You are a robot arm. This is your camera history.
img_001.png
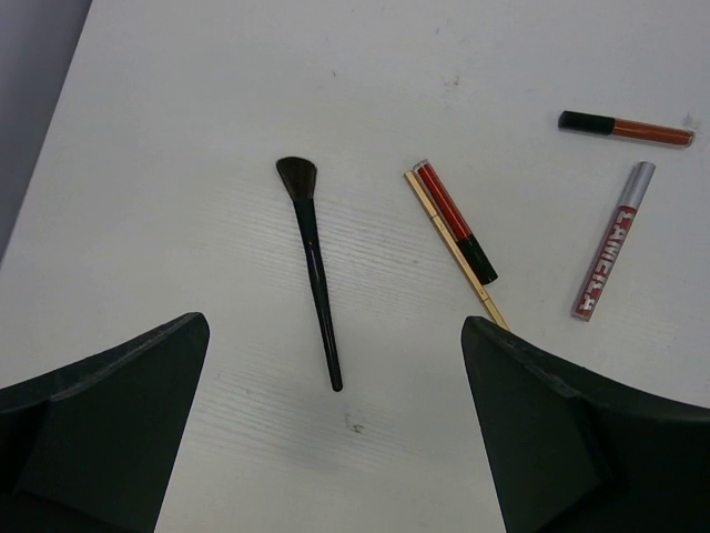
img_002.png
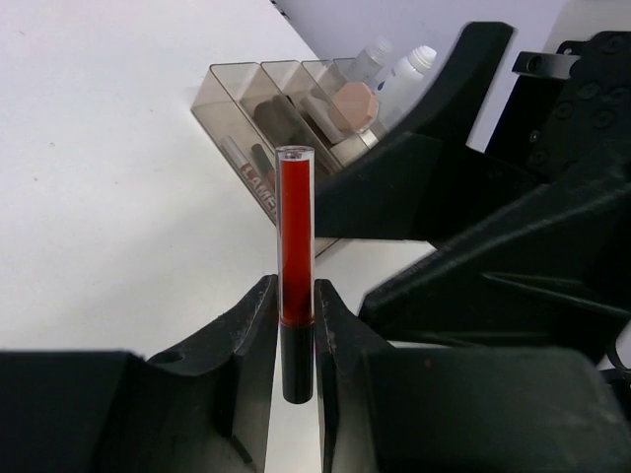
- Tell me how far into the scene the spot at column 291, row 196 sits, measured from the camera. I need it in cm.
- roughly 12.1 centimeters
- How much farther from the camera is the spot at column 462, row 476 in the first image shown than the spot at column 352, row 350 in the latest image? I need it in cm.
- 23.7 centimeters
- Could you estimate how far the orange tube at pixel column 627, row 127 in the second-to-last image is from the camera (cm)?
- roughly 32.8 centimeters
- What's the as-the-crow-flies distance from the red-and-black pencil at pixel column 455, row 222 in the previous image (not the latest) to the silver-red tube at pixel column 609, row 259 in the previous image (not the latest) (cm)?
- roughly 11.9 centimeters
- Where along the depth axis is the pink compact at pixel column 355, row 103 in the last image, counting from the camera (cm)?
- roughly 51.8 centimeters
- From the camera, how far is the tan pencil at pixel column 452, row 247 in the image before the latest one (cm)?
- roughly 32.3 centimeters
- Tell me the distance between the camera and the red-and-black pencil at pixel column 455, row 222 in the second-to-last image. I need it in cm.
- roughly 32.0 centimeters
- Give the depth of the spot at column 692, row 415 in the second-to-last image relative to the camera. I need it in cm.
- roughly 6.4 centimeters
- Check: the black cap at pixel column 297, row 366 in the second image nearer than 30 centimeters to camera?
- yes
